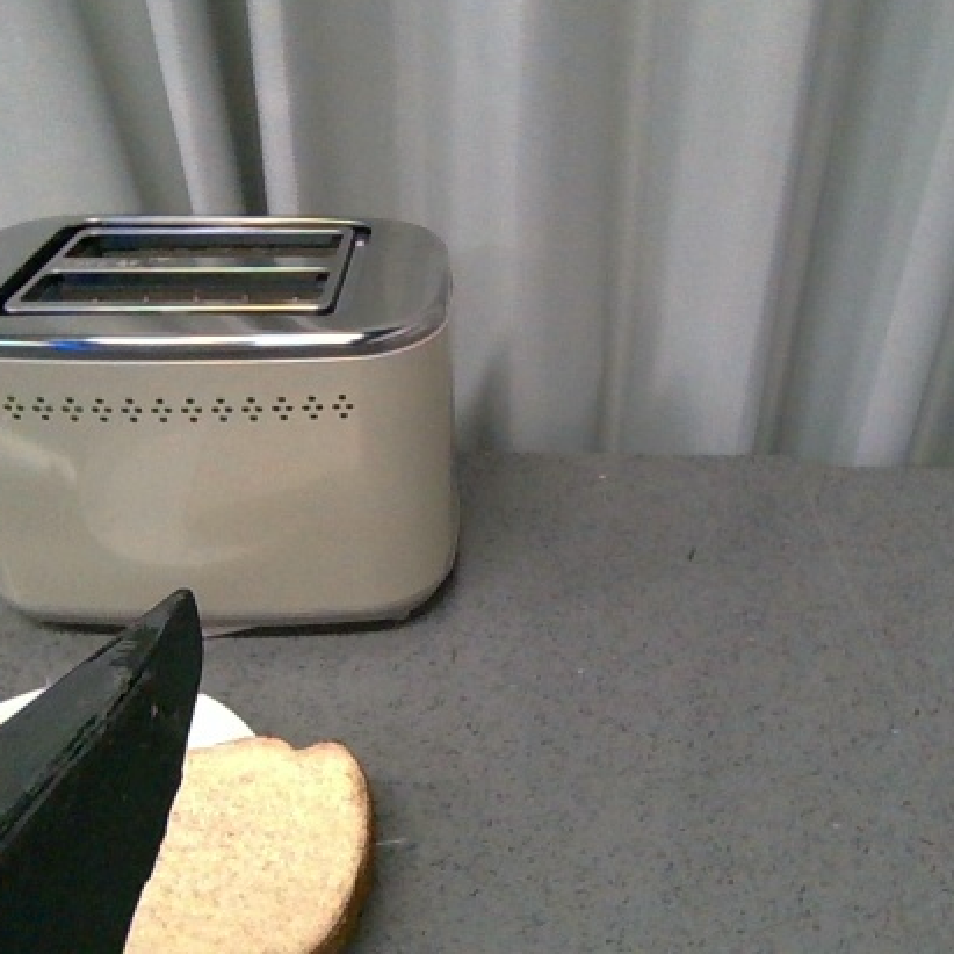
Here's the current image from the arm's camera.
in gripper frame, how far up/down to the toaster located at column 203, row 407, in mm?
134 millimetres down

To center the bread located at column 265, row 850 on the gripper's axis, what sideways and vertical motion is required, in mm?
92 millimetres to the left, 249 millimetres down

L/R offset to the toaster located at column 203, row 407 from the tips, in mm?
134 millimetres to the left

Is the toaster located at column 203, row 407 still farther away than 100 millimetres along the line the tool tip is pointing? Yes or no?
Yes

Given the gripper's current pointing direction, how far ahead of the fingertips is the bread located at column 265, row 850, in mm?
About 141 millimetres

